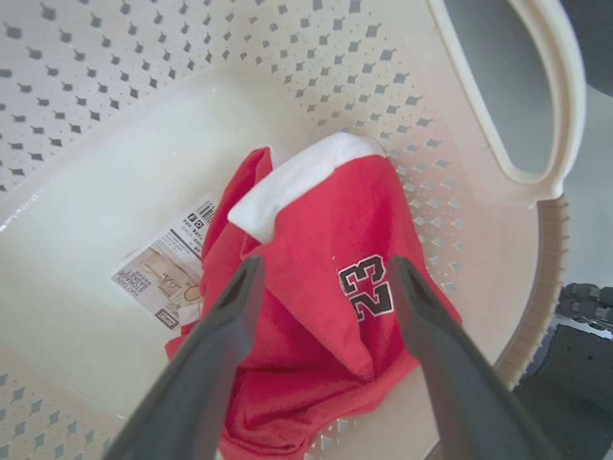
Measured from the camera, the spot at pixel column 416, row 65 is 12.2 centimeters away.
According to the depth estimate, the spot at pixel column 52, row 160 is 19.6 centimeters from the camera.
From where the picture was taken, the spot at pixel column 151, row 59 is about 17.6 centimeters away.
